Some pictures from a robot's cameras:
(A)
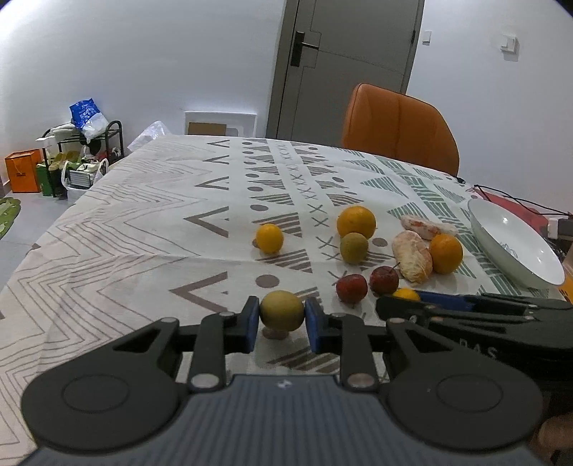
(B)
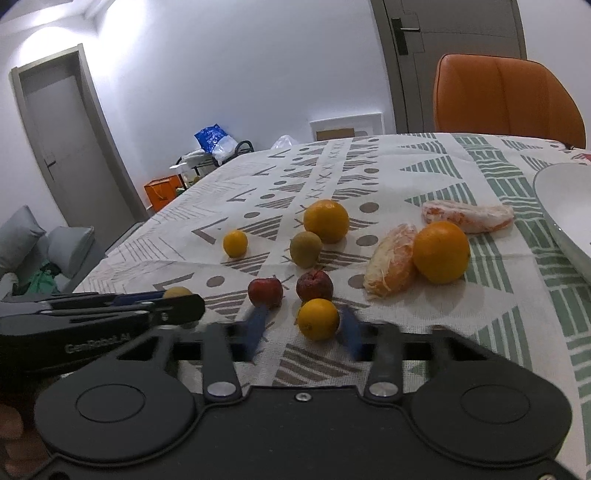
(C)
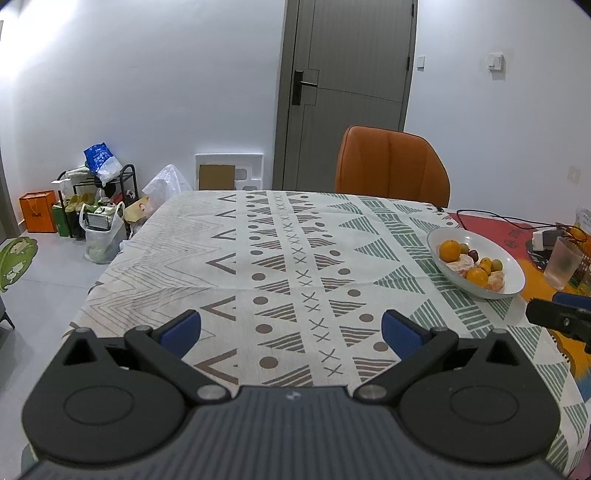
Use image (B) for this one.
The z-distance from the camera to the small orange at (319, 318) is 15.4 centimetres.
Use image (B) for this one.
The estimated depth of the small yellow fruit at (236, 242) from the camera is 25.3 centimetres.
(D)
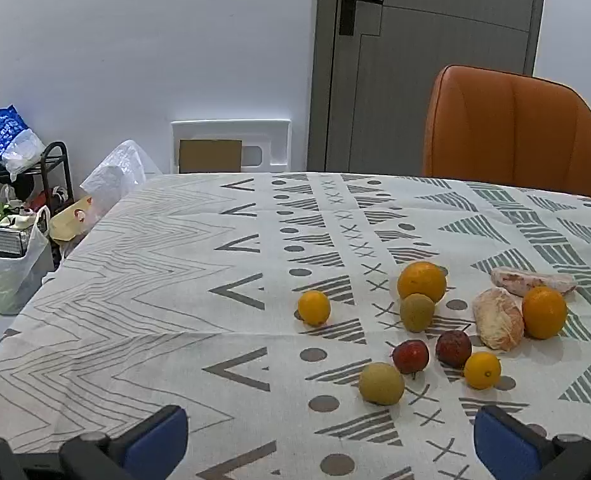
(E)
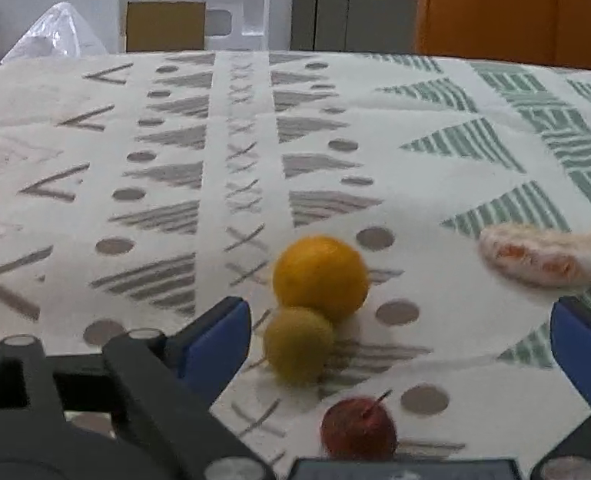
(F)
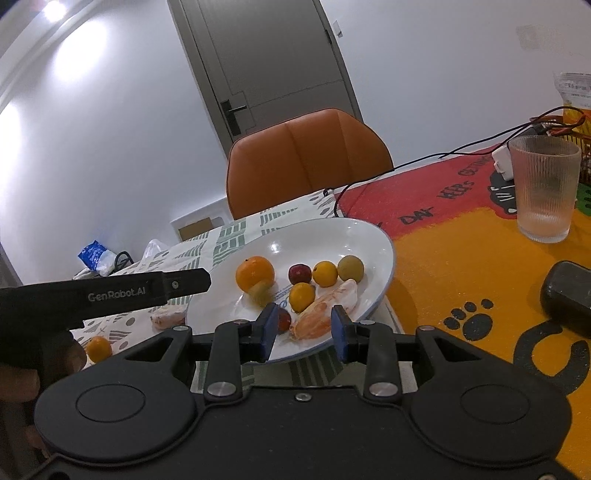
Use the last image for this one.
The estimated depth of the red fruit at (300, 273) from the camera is 27.5 centimetres.
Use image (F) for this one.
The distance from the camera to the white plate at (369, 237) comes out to 26.9 centimetres.
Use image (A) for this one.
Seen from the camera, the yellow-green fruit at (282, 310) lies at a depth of 14.0 centimetres.
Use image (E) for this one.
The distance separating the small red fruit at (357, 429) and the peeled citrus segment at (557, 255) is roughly 13.2 centimetres.
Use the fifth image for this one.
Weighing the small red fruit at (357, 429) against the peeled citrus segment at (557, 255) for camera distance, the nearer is the small red fruit.
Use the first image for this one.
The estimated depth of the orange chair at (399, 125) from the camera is 77.3 centimetres.
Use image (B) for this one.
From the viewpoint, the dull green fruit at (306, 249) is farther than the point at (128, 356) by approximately 14.5 centimetres.
